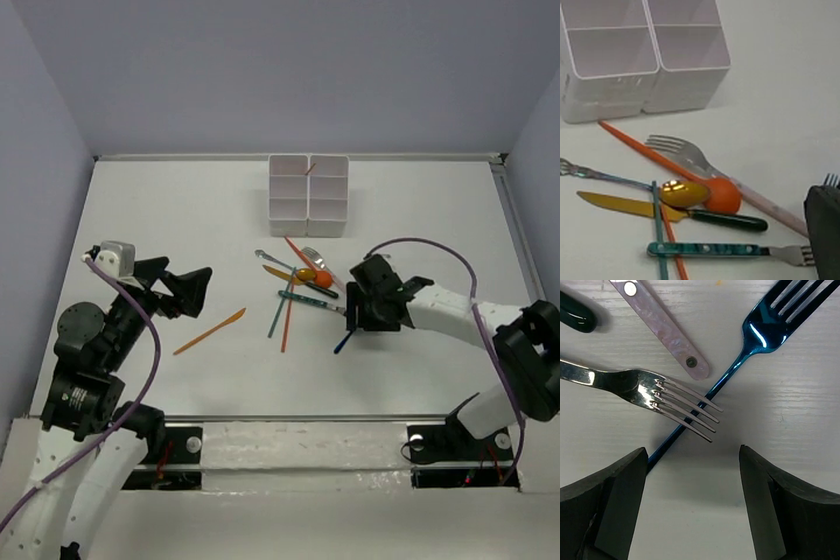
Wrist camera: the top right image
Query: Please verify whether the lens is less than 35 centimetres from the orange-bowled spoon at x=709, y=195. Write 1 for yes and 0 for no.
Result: 0
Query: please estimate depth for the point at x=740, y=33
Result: about 76.6 centimetres
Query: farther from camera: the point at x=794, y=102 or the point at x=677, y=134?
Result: the point at x=794, y=102
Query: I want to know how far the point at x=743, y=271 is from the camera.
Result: about 51.0 centimetres
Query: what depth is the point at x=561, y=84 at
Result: about 52.8 centimetres
